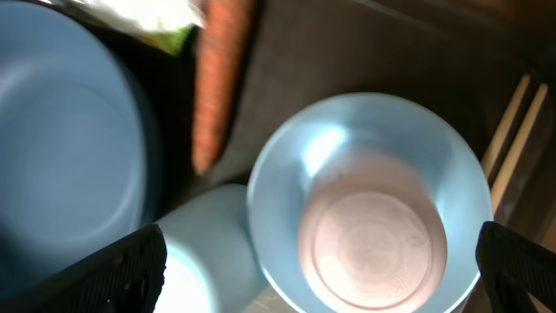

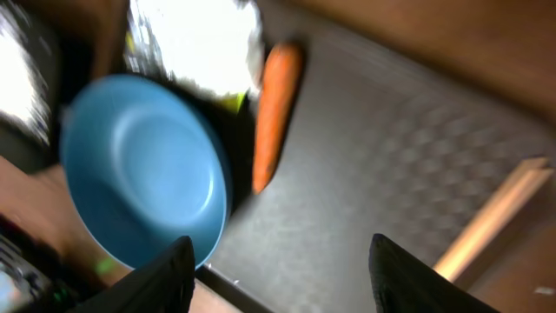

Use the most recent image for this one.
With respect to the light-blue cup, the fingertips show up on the right side of the frame.
